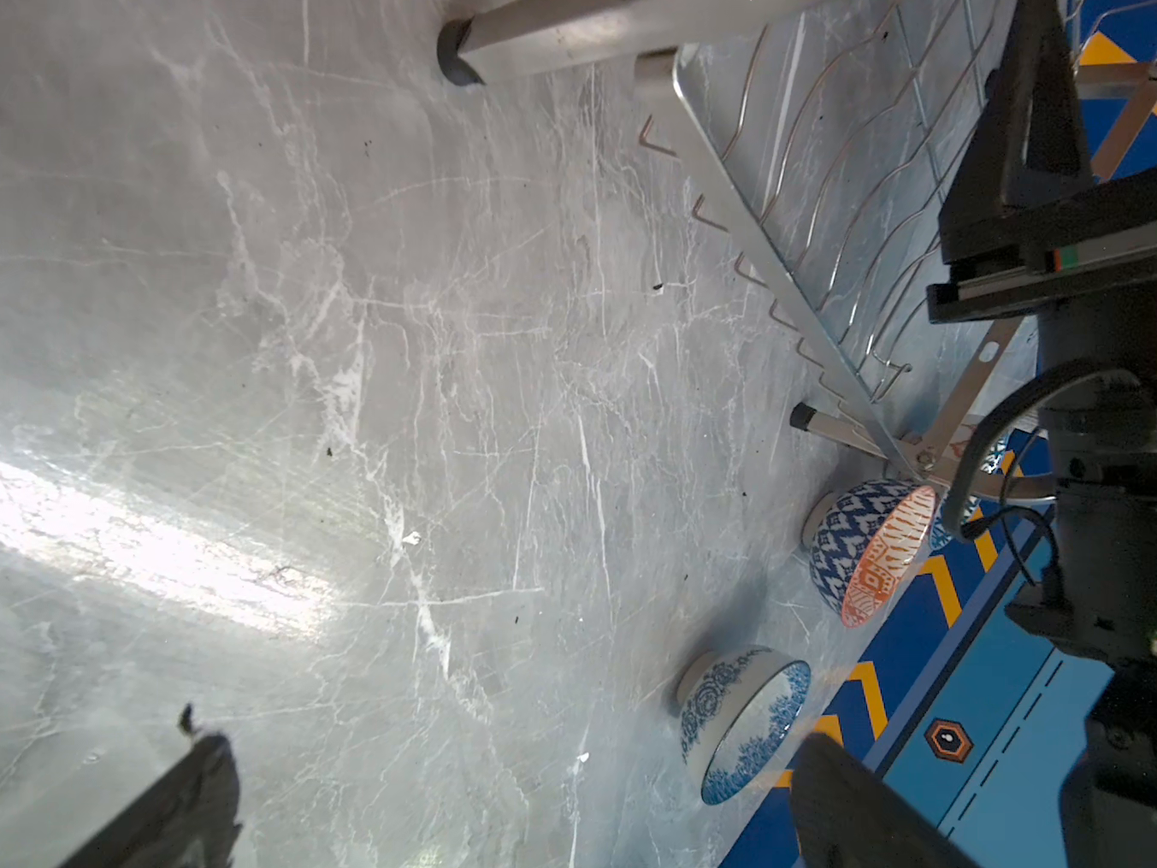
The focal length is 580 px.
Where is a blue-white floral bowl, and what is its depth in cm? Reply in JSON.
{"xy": [741, 694], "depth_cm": 38.7}
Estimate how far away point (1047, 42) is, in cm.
19.7
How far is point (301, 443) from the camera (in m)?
0.20
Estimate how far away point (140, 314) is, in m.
0.16
